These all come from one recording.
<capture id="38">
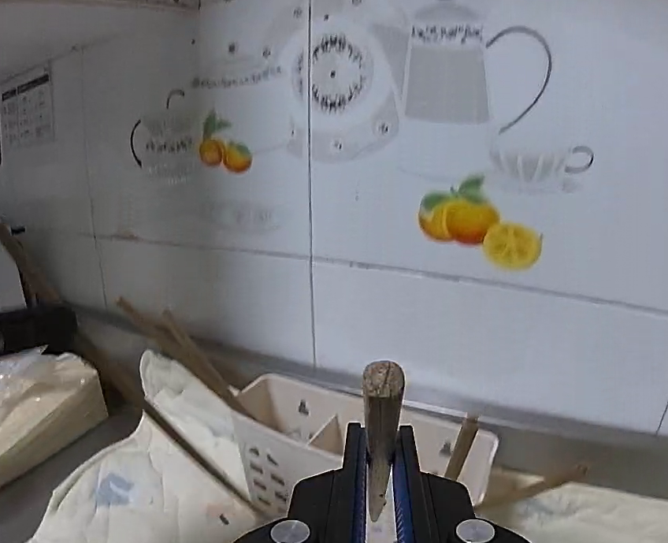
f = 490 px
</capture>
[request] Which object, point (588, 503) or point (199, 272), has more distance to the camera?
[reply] point (199, 272)
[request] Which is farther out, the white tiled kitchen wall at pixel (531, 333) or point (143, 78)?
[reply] point (143, 78)
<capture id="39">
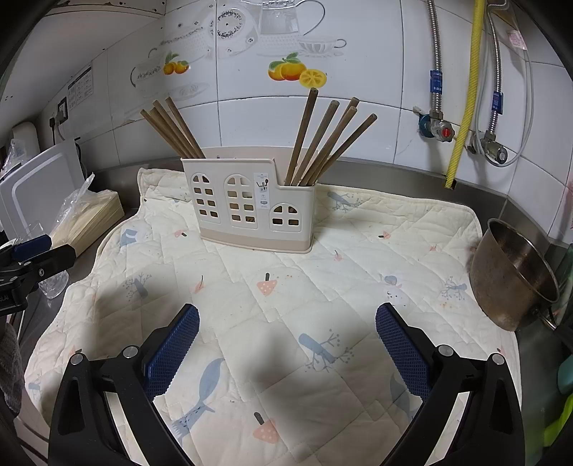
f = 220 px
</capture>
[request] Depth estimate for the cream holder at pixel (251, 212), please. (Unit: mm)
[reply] 301
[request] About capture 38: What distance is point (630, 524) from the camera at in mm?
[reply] 318
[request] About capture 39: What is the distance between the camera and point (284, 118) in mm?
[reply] 344
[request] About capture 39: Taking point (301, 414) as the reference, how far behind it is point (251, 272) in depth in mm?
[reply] 148
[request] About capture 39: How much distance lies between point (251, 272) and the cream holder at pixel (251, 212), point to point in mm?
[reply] 83
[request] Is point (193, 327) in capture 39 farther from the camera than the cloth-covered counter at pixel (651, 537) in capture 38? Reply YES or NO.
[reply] NO.
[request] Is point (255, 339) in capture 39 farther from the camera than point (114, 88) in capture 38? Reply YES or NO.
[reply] NO.
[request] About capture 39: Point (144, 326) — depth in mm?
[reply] 218
